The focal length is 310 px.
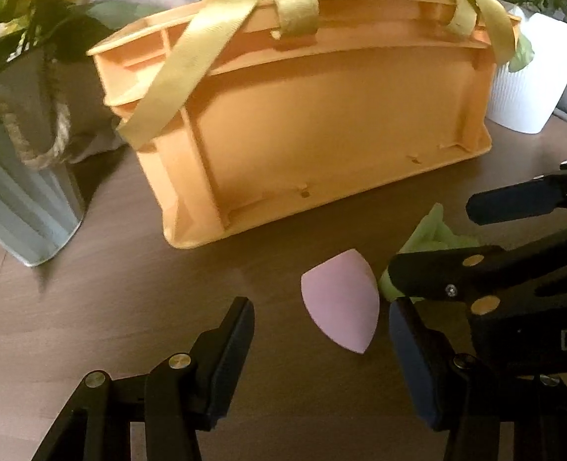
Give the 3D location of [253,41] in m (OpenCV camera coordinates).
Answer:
(-0.016, -0.086, 0.121)

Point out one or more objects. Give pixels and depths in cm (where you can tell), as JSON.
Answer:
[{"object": "pale ribbed vase", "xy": [3, 185]}, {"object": "green plant", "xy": [533, 82], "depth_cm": 21.8}, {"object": "pink teardrop sponge", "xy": [342, 302], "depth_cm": 13.7}]

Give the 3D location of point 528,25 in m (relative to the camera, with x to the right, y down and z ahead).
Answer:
(0.233, -0.206, 0.173)

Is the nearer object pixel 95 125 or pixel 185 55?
pixel 185 55

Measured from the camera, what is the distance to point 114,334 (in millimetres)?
167

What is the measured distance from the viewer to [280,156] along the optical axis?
0.186 metres

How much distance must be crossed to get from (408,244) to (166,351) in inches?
5.62

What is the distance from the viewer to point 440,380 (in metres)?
0.065

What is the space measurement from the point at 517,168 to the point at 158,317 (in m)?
0.330

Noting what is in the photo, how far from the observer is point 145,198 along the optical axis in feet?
0.834

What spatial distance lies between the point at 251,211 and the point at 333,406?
129mm

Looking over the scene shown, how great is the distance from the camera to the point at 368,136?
0.646 feet

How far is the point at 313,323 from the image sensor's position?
160 mm

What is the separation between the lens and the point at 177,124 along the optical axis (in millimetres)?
141

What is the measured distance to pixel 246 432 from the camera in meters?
0.124

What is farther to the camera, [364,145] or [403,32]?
[364,145]

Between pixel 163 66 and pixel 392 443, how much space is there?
19.5 centimetres

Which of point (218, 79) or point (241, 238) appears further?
point (241, 238)
